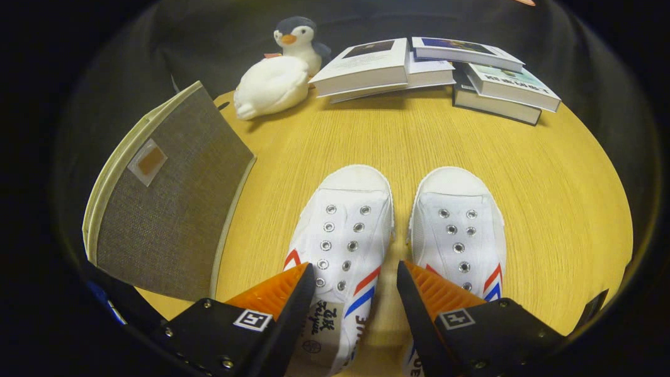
<question>depth from camera for the round wooden table near (534,178)
[A] 0.106 metres
[B] 0.408 metres
[C] 0.166 metres
[D] 0.260 metres</question>
<answer>C</answer>
<question>depth from camera for point (335,139)
[A] 0.593 metres
[B] 0.294 metres</question>
<answer>B</answer>
<question>depth from camera for the plush penguin near (305,44)
[A] 0.090 metres
[B] 0.356 metres
[C] 0.179 metres</question>
<answer>B</answer>
<question>depth from camera for point (436,128)
[A] 0.507 metres
[B] 0.064 metres
[C] 0.255 metres
[D] 0.128 metres</question>
<answer>C</answer>
<question>depth from camera for point (208,292)
[A] 0.195 metres
[B] 0.481 metres
[C] 0.306 metres
[D] 0.756 metres</question>
<answer>A</answer>
<question>depth from camera for point (235,302)
[A] 0.085 metres
[B] 0.130 metres</question>
<answer>A</answer>
<question>Give me the depth of point (322,94).
[A] 0.319 metres
[B] 0.221 metres
[C] 0.460 metres
[D] 0.153 metres</question>
<answer>A</answer>
